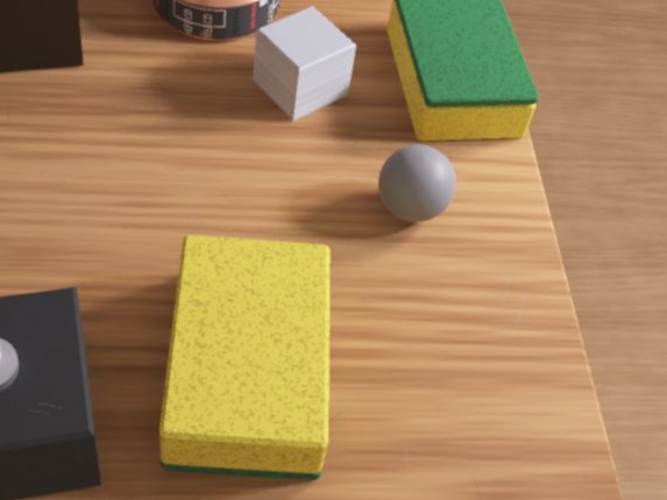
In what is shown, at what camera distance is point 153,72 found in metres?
0.641

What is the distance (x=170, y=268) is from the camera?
0.549 meters

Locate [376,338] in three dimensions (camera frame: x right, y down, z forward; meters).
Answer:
(0.022, 0.046, 0.537)

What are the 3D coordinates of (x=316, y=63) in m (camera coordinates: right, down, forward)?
(-0.010, -0.108, 0.601)

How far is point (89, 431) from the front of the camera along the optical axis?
1.413 feet

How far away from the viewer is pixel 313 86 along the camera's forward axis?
2.018ft

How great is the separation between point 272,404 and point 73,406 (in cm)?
8.8

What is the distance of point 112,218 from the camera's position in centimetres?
56.6

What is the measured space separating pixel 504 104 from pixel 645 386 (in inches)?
31.39

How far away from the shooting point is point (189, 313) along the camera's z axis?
1.612ft

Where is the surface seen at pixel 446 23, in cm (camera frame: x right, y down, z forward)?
(7.0, -14.1, 64.6)

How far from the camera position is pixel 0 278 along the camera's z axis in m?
0.533

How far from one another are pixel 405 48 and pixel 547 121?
992mm

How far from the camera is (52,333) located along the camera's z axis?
0.457 m

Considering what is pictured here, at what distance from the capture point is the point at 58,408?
0.435 meters
